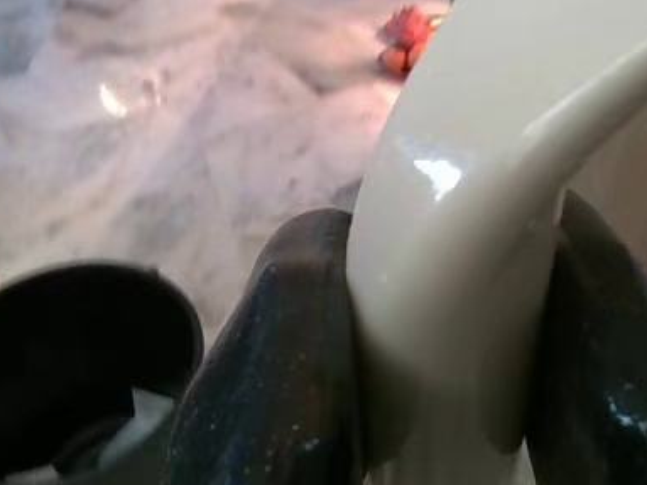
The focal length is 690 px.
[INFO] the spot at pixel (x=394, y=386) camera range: 68 mm
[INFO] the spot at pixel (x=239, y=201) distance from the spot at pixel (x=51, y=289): 546 mm
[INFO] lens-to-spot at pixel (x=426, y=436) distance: 72 mm
